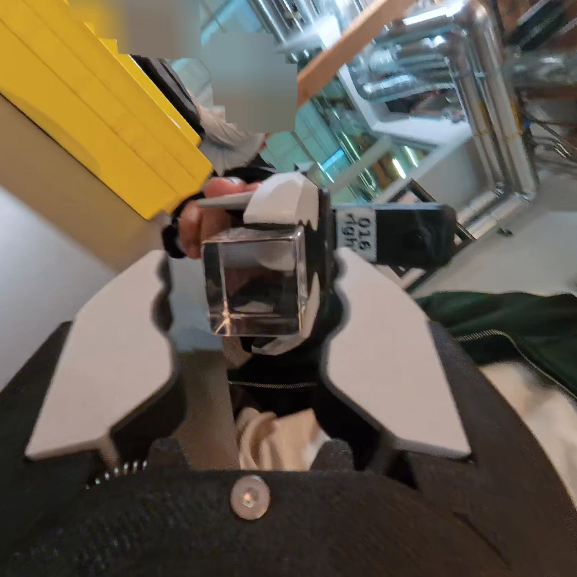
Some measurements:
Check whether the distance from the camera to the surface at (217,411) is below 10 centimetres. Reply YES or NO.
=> NO
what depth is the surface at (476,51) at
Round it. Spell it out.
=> two hundred twenty-three centimetres
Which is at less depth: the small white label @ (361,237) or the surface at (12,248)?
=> the surface at (12,248)
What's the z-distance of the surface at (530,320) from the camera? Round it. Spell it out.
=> thirty-nine centimetres
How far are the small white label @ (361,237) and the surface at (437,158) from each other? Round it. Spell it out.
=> three hundred thirty-nine centimetres
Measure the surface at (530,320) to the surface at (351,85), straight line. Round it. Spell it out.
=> four hundred forty-six centimetres
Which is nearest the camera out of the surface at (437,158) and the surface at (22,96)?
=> the surface at (22,96)
